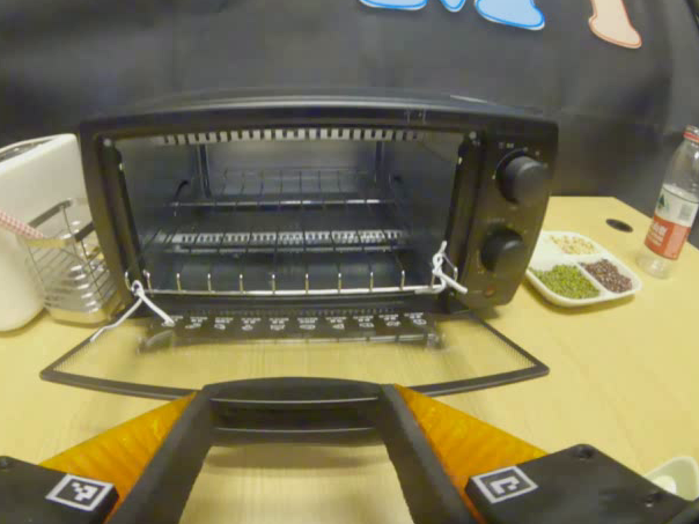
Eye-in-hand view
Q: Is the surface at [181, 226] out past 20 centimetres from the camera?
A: yes
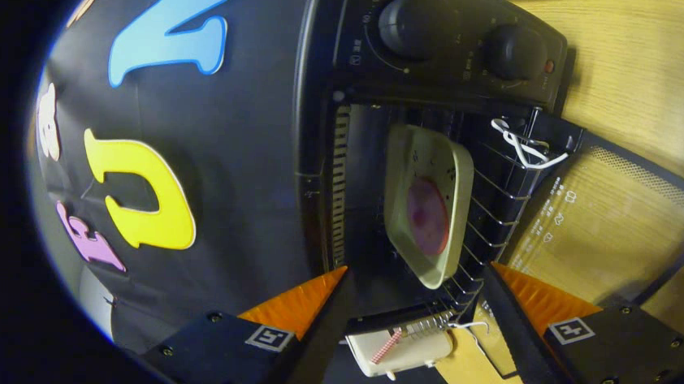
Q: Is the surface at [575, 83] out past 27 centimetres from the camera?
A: no
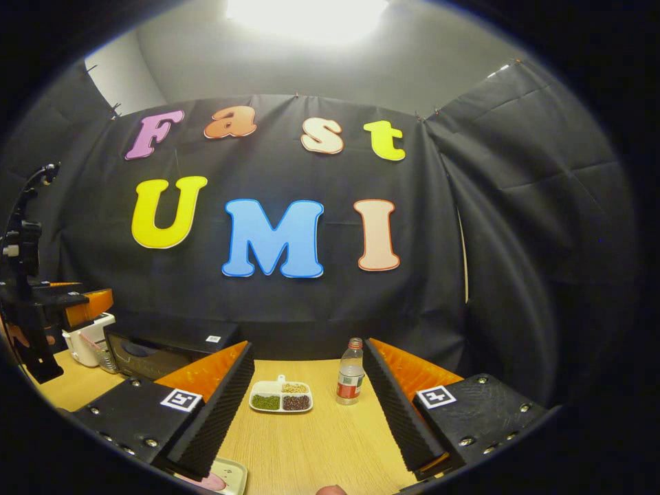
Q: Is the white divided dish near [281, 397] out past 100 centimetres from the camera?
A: no
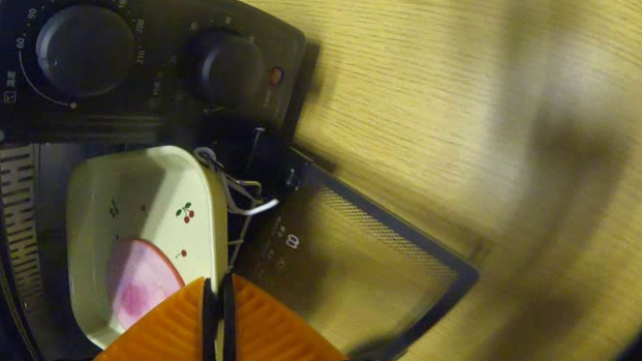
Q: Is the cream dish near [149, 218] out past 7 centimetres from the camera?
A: yes
